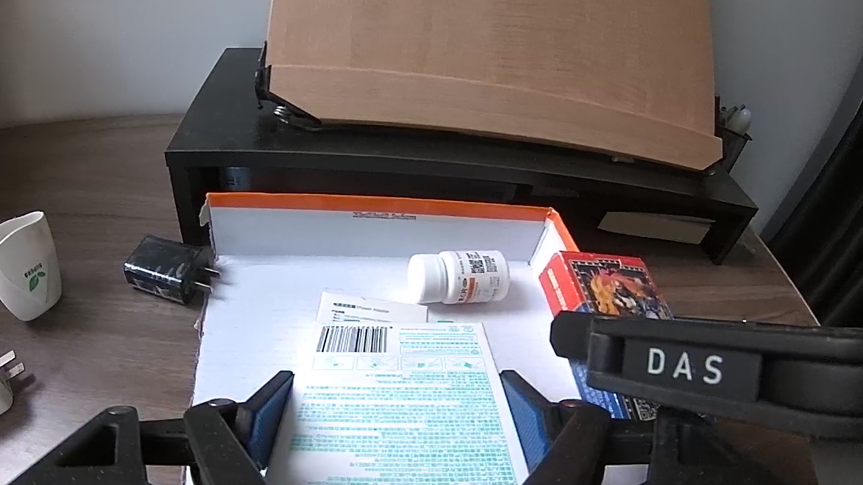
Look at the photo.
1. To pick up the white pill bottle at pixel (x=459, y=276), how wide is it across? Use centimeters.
About 3.1 centimeters.
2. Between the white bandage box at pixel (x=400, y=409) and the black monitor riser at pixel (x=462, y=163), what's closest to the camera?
The white bandage box, it seems.
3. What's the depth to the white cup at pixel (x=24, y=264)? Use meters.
Depth: 0.196 meters.
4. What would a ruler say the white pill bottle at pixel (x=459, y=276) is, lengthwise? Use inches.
My estimate is 2.4 inches.
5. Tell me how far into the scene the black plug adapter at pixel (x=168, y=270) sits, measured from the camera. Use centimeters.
About 24.3 centimeters from the camera.
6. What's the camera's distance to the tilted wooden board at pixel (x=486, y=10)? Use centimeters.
Estimated at 27.5 centimeters.
